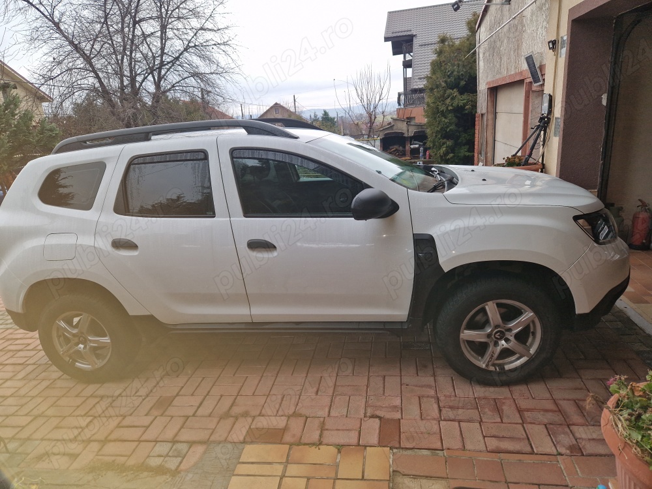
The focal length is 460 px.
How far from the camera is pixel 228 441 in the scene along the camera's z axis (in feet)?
9.52

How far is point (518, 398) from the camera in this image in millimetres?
3027

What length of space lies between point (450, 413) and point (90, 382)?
283 cm

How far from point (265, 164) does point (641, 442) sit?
2588mm

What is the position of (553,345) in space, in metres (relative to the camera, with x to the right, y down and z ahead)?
(1.52, 0.67, 3.04)

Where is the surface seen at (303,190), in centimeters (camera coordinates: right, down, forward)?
(-16, -38, 320)

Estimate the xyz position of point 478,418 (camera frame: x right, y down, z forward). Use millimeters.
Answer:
(956, 1091, 2875)

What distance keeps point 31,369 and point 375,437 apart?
323 centimetres

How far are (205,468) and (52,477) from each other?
924mm

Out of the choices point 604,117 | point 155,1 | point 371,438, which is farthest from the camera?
point 155,1

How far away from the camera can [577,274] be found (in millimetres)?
2920

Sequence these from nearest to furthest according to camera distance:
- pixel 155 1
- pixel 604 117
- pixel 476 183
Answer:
pixel 476 183, pixel 604 117, pixel 155 1

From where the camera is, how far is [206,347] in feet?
13.8

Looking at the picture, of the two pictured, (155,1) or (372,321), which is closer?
(372,321)

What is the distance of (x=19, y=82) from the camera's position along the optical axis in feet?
34.7

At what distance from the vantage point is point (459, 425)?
9.27 feet

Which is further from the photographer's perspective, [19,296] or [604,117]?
[604,117]

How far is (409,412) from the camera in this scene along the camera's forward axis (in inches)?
118

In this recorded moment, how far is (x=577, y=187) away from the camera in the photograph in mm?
3387

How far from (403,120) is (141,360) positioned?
61.5 feet

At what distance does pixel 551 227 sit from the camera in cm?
289

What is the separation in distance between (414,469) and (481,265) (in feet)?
4.41
